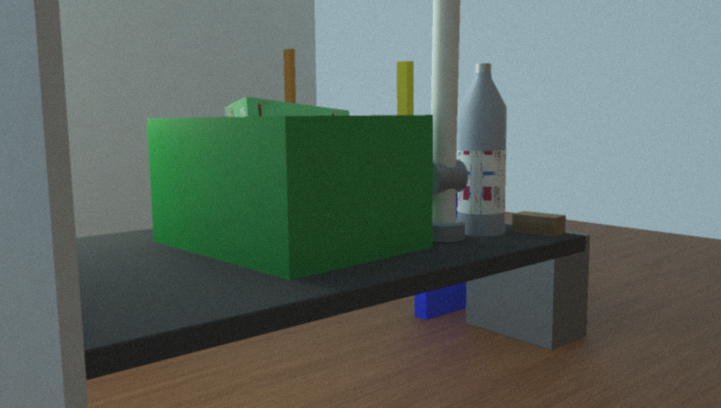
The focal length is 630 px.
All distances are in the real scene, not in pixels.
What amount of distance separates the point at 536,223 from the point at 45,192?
848 mm

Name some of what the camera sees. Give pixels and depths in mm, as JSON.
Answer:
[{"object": "block", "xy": [538, 223], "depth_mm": 1159}, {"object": "bottle", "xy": [482, 156], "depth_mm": 1136}]

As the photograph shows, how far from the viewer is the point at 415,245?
1032 millimetres

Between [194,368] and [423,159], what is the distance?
1.85m

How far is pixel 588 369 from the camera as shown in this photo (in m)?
2.49

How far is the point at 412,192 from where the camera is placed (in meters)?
1.02

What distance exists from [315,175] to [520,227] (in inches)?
19.11

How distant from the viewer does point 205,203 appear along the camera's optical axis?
99.8 centimetres

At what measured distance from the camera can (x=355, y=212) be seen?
932 mm

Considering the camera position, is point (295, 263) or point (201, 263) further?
point (201, 263)

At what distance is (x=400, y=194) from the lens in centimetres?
99.7

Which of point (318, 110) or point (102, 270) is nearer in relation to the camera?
point (102, 270)

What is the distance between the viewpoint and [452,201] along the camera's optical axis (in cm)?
110.0

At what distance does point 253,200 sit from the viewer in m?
0.90

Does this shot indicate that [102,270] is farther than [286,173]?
Yes

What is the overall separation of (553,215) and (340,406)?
1305 mm

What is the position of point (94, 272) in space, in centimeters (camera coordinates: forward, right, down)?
(91.4, -38.2, 9.9)

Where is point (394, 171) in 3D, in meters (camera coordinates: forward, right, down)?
(0.983, 0.053, -0.050)
